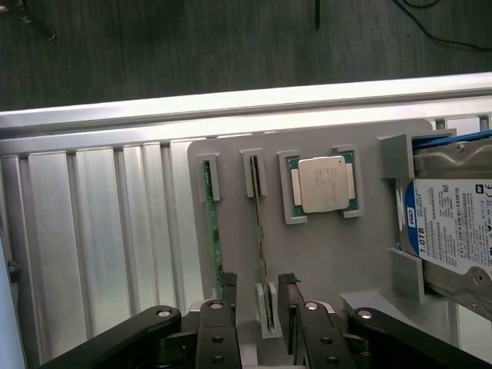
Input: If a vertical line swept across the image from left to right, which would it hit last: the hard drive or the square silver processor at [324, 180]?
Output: the hard drive
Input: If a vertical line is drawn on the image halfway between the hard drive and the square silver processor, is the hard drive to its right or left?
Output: right
